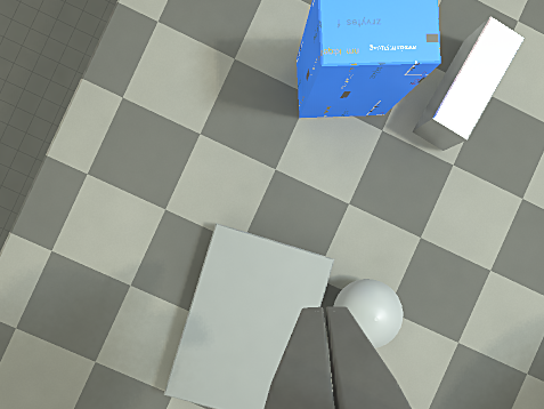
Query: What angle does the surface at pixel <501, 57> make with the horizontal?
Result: 0°
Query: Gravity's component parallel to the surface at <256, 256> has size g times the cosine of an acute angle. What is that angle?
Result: 90°
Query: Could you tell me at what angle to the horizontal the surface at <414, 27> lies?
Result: 0°
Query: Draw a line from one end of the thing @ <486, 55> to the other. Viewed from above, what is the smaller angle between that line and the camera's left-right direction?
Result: 60°
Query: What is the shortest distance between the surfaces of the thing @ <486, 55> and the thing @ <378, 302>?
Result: 3.6 in
